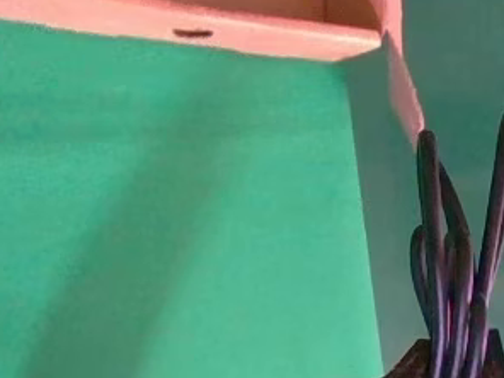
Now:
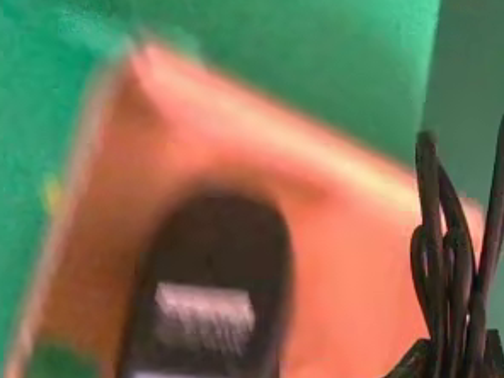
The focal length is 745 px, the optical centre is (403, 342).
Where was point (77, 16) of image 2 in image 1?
out of view
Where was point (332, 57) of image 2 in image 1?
out of view
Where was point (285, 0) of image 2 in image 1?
out of view
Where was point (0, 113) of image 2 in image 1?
out of view
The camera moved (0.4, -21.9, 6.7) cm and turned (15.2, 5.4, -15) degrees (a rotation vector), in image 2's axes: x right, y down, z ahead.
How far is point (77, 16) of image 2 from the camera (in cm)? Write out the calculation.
In image 1: out of view, so can't triangulate
Depth by eye ≈ 29.0 cm
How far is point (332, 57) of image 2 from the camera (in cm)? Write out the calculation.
In image 1: out of view, so can't triangulate
Depth by eye ≈ 38.3 cm
